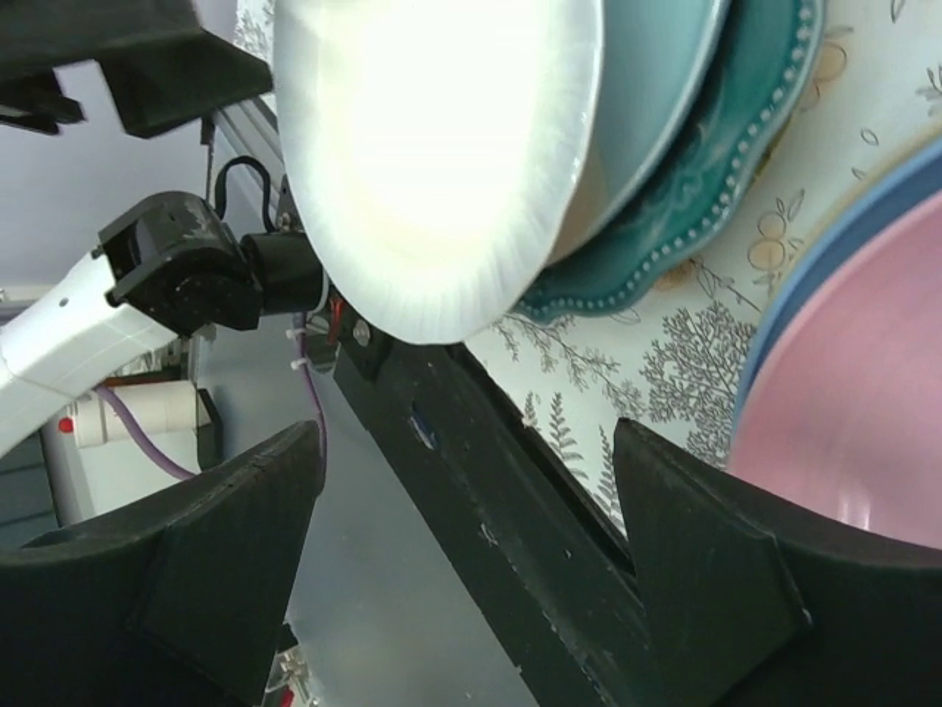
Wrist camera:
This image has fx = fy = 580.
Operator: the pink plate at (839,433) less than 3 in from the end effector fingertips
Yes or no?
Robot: no
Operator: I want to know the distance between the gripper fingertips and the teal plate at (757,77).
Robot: The teal plate at (757,77) is located 4.8 in from the end effector's fingertips.
